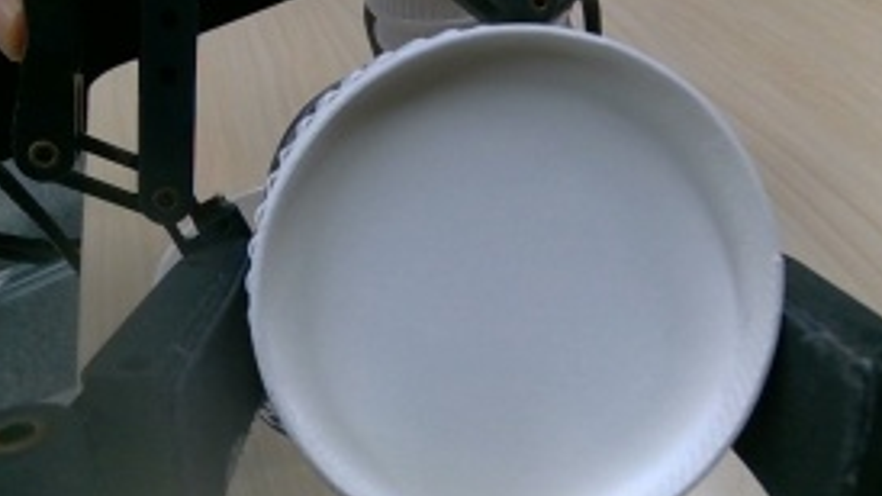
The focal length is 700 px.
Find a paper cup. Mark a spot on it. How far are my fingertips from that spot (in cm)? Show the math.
Where the fingertips would meet: pixel (469, 284), depth: about 11.2 cm
Paper cup: pixel (516, 278), depth: about 8.1 cm
Forward = object depth - fingertip depth = 8.1 - 11.2 = -3.1 cm
Right of the fingertips: about 0.3 cm
Down from the fingertips: about -0.2 cm
Total distance = sqrt(forward^2 + right^2 + down^2) = sqrt((-3.1)^2 + 0.3^2 + (-0.2)^2) = 3.1 cm
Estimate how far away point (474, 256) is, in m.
0.08
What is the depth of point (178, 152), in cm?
13.1
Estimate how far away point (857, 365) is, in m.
0.07
